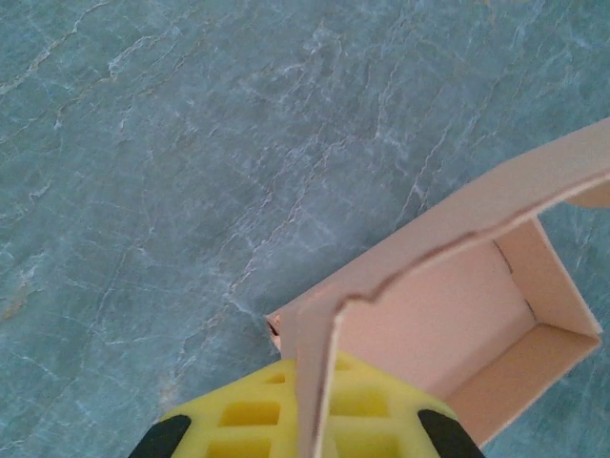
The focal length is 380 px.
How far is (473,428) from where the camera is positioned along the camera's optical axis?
7.82 inches

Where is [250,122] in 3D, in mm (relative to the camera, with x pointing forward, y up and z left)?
(247, 71, 33)

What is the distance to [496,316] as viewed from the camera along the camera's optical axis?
21.5 centimetres

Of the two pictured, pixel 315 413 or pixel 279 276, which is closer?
pixel 315 413

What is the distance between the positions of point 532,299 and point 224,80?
0.236 meters

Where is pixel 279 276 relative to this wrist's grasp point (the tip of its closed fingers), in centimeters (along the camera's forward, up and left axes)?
(13.4, 0.7, 1.4)

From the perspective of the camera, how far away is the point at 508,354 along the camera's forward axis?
0.217 metres

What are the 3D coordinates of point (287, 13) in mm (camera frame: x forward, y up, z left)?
(270, 156, 9)

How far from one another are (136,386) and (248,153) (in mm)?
152

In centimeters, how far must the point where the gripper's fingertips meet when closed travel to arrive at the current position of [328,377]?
1.8

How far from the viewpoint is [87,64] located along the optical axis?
0.243 meters

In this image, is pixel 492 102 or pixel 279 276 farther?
pixel 492 102

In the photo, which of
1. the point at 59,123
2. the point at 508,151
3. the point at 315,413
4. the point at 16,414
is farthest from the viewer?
the point at 508,151

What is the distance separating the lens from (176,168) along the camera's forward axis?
235 millimetres

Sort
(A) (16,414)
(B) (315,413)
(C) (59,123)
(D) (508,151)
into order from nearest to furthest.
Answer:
1. (B) (315,413)
2. (A) (16,414)
3. (C) (59,123)
4. (D) (508,151)

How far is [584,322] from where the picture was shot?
20.3 centimetres

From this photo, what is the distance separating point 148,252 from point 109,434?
0.326ft

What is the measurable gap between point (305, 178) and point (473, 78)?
15.1 cm

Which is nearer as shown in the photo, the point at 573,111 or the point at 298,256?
the point at 298,256

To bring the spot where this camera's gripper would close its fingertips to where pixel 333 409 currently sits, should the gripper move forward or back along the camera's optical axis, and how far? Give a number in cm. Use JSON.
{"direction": "back", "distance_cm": 2.4}

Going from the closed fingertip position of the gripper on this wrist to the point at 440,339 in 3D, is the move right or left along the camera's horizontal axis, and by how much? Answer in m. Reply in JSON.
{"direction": "right", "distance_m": 0.077}

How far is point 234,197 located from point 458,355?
16.2cm

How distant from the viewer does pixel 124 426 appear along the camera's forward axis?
0.200 meters

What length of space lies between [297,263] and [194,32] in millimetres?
174

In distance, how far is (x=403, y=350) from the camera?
8.04 inches

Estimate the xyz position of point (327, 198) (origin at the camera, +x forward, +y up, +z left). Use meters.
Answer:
(0.242, 0.020, -0.017)

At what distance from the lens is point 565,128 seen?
276 millimetres
